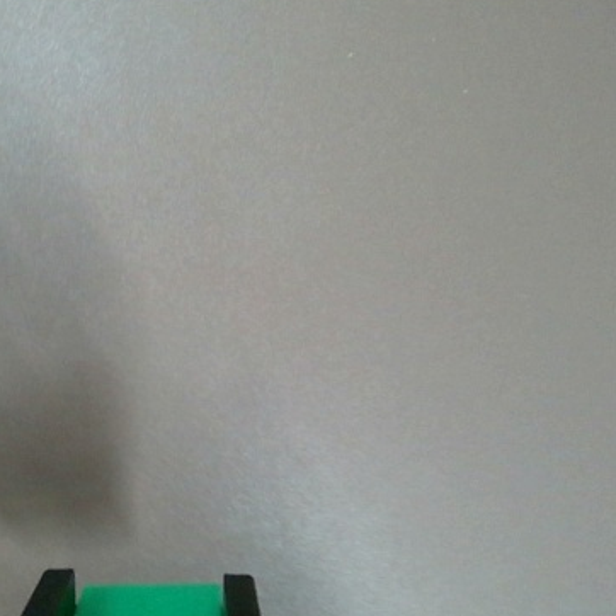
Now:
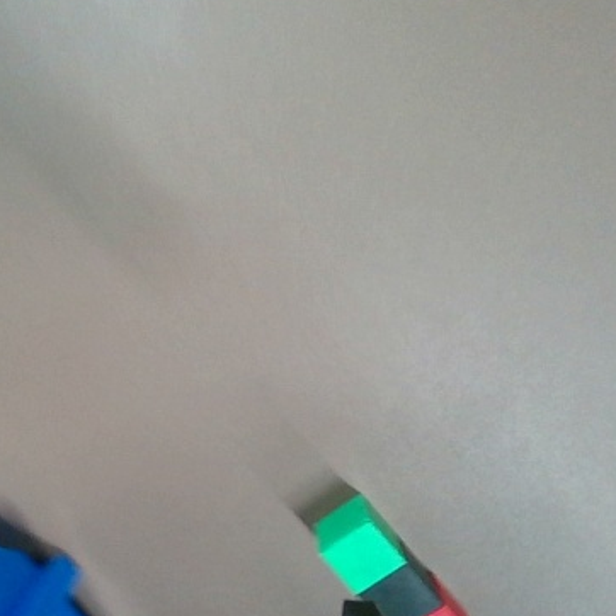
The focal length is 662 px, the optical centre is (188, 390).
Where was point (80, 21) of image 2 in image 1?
[323, 473]
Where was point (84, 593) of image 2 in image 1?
out of view
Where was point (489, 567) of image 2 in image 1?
out of view
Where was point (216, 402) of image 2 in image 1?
out of view
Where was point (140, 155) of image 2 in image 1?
out of view
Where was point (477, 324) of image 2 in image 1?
out of view
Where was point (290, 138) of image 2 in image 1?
out of view
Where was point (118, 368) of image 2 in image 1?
out of view
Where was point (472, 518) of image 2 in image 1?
out of view
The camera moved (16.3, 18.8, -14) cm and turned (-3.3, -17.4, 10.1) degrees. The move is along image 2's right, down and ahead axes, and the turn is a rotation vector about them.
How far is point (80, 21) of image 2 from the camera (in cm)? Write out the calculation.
In image 1: (323, 473)
Lens distortion: small
With the camera's turn undone = (323, 473) rotated by (3.3, 17.4, -10.1) degrees = (563, 395)
Parallax in x = 563 - 80 = 483 px
Pixels from centre = 563 - 188 = 375 px
Depth = (focal length * move right - pixels from centre * move ahead) / parallax = (662 * 16.3 - 375 * (-14)) / 483 = (10790.6 - (-5250)) / 483 = 16040.6 / 483 = 33.2 cm
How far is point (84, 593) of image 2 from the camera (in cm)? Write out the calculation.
In image 1: out of view, so can't triangulate
Estimated depth: about 40.7 cm
